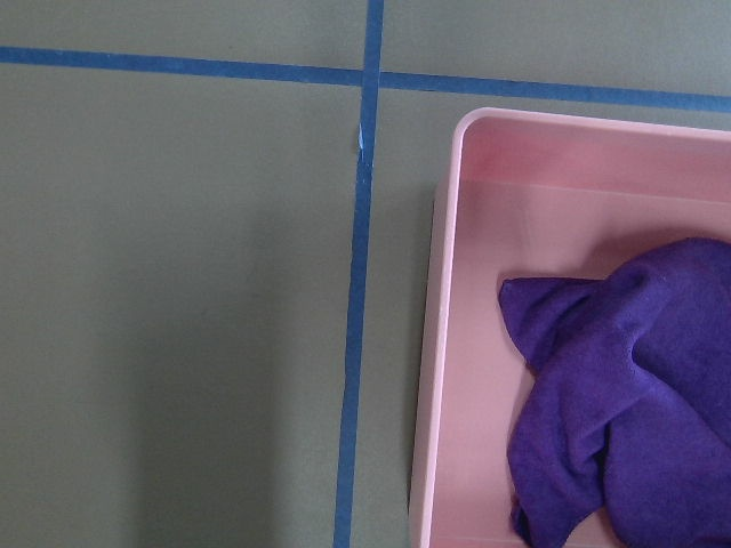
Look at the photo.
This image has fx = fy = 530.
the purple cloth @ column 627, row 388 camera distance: 10.7 in.
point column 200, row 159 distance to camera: 12.8 in.
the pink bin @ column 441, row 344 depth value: 8.9 in.
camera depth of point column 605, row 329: 10.9 in.
